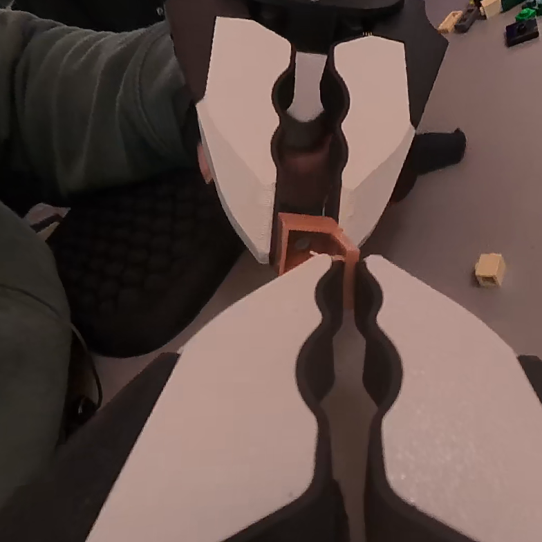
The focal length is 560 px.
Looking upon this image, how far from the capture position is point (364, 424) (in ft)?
0.642

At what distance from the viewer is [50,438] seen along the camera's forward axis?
10.27 inches

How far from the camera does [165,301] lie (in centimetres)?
28.6

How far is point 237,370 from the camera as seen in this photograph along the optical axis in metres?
0.093

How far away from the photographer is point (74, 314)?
32.1 centimetres

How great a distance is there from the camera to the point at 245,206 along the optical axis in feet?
0.536
